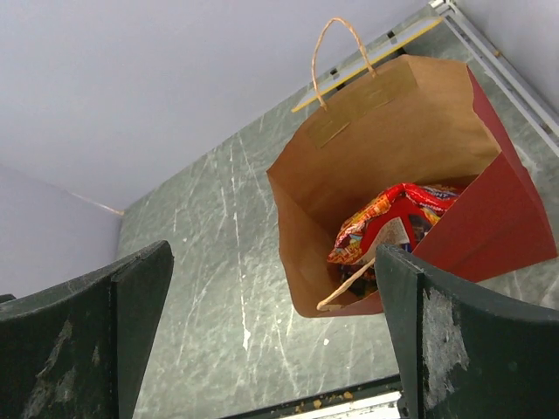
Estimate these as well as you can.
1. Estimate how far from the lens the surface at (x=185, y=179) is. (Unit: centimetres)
Maybe 104.6cm.
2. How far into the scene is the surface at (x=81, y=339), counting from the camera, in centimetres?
I'd estimate 8.4cm.
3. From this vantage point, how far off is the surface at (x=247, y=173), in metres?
The surface at (x=247, y=173) sits about 0.885m away.
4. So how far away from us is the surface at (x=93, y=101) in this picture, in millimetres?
Depth: 852mm.
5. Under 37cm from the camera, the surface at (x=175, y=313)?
no
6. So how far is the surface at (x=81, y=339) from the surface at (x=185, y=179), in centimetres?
About 100.2cm apart.
